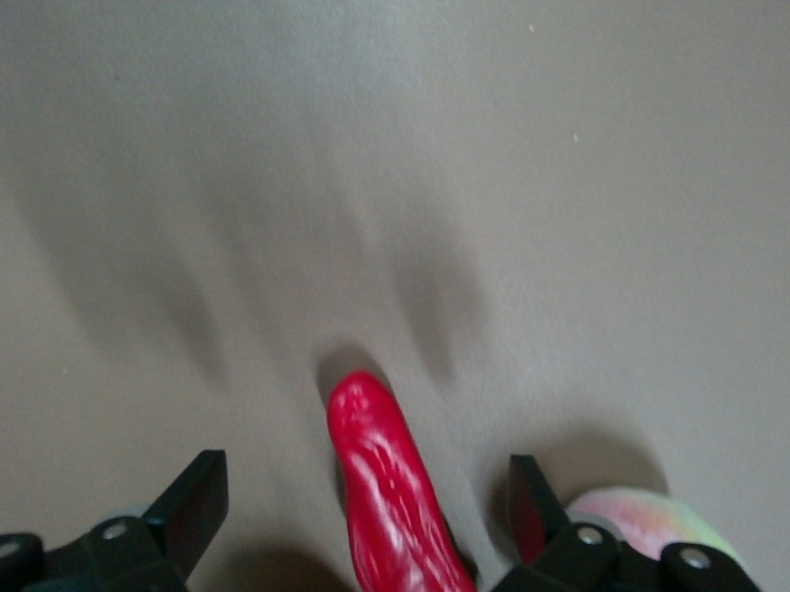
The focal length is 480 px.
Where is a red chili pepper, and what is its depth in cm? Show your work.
Pixel: (401, 545)
Opposite edges: (346, 510), (427, 476)
Apparent size = sqrt((427 - 346)^2 + (510 - 476)^2) = 88 px
True size: about 3.4 cm
Distance from the camera = focal length * true size / apparent size = 480 * 3.4 / 88 = 18.5 cm
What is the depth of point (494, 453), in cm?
20.4
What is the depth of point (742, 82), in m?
0.18
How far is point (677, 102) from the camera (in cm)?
17.8
